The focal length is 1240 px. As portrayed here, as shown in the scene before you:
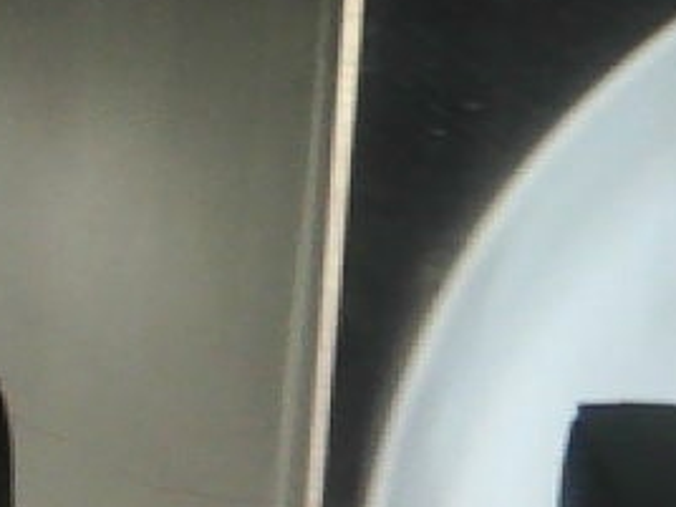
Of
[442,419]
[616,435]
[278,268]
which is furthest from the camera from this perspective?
[278,268]

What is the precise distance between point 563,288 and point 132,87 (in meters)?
0.882

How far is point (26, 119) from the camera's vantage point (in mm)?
1009

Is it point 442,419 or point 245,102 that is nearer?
point 442,419

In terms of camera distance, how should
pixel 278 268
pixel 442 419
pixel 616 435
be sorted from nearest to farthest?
1. pixel 616 435
2. pixel 442 419
3. pixel 278 268

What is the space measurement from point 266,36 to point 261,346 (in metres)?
0.251

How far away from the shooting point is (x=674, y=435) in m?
0.109

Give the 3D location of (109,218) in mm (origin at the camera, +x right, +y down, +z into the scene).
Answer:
(-183, -29, 997)

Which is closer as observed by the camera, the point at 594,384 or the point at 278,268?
the point at 594,384

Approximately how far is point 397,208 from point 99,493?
86.1 centimetres

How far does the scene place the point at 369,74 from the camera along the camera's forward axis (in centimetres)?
16.7

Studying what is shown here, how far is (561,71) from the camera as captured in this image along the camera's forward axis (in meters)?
0.166

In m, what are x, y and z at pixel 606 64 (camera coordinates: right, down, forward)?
(0.035, -0.025, 0.166)

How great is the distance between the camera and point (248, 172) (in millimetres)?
996

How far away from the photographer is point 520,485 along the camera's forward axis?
161 mm

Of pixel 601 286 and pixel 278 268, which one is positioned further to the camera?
pixel 278 268

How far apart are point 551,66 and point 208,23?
87.0 centimetres

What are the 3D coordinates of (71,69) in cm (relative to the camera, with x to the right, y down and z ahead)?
(-21.8, -15.2, 101.1)

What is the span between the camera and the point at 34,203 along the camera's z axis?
1.002 metres

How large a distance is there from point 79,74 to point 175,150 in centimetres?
10.3

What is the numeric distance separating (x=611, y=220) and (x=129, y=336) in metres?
0.855

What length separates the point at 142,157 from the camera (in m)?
1.001

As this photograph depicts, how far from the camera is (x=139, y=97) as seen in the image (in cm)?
100.7
